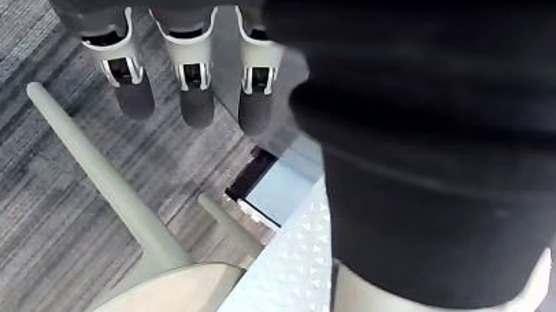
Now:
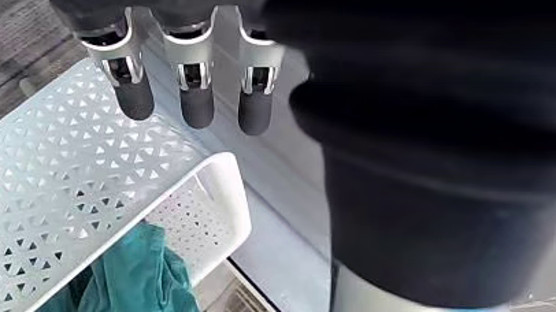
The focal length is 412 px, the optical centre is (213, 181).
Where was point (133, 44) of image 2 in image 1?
on the gripper
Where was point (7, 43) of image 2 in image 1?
[187, 167]
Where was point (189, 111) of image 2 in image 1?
on the gripper
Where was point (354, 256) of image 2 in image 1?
on the gripper
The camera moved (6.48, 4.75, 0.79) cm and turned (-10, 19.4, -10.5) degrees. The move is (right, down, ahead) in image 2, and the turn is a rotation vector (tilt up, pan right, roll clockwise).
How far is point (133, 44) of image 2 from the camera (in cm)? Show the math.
Same point in image 1: it moves with the camera, so can't triangulate
Estimated depth ≈ 13.0 cm
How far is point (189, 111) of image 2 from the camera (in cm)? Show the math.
Same point in image 1: it moves with the camera, so can't triangulate
Estimated depth ≈ 17.1 cm
